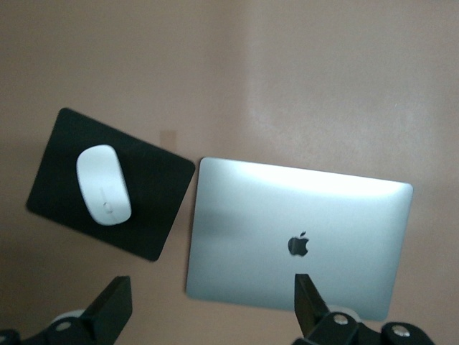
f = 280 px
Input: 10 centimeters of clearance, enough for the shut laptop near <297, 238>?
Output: Nope
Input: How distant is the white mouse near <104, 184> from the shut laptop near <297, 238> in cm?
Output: Straight line: 27.9 centimeters.
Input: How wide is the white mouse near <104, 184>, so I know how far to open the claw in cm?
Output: Best guess: 5.9 centimeters.
